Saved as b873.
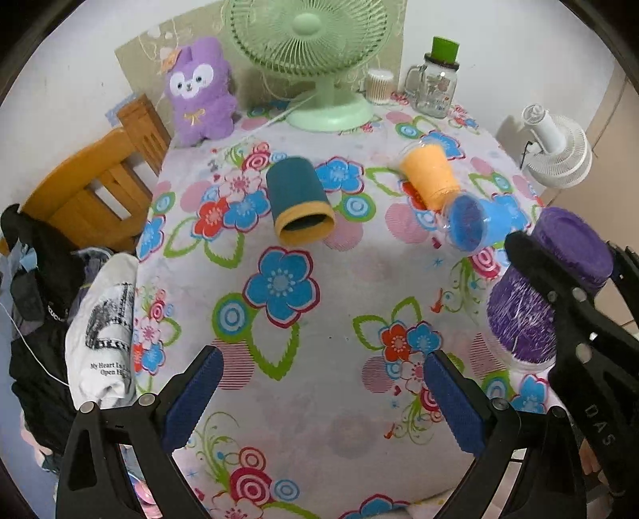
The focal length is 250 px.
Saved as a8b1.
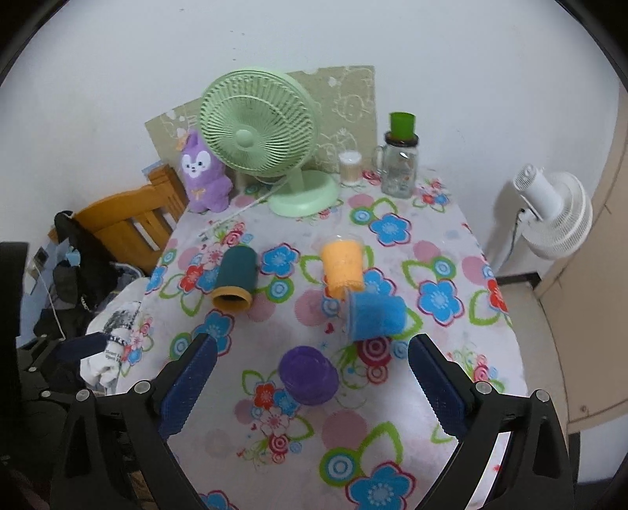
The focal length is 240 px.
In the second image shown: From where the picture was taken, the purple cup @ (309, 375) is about 23.7 centimetres away.
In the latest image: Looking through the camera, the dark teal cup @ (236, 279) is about 36.7 centimetres away.
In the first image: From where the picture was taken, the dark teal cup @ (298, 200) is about 24.8 centimetres away.
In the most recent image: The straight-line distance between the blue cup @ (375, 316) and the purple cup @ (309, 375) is 10.7 centimetres.
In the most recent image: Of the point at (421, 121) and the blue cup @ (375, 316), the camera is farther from the point at (421, 121).
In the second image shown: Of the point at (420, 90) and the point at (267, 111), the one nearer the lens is the point at (267, 111).
